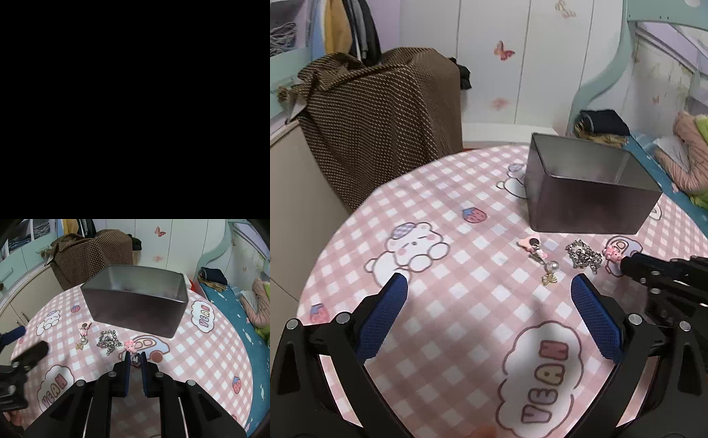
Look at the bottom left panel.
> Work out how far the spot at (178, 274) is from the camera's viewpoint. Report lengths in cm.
15.4 cm
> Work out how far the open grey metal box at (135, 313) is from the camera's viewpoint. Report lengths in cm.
13.2 cm
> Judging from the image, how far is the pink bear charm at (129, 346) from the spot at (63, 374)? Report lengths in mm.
108 mm
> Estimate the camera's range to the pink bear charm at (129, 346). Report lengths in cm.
14.1 cm
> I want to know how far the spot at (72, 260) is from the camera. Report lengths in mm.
491 mm
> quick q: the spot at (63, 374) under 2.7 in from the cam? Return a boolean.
False
